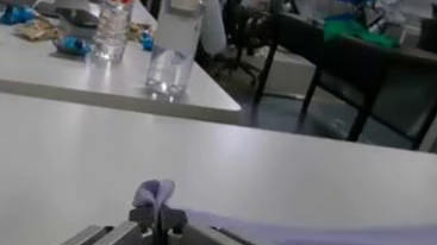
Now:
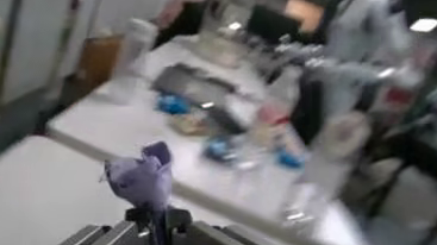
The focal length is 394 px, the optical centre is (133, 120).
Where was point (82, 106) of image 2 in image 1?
out of view
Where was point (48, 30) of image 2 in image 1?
out of view
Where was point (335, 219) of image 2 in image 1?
[204, 85]
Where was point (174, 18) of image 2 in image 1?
out of view
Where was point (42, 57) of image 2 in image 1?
out of view
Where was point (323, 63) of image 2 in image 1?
out of view
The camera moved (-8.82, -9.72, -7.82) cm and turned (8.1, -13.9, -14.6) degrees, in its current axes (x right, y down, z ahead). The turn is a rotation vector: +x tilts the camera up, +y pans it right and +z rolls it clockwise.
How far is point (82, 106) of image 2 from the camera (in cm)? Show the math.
Match in image 1: out of view, so can't triangulate
Depth by eye ≈ 83.7 cm
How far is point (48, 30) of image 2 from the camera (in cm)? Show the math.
Match in image 1: out of view, so can't triangulate
Depth by eye ≈ 239.5 cm
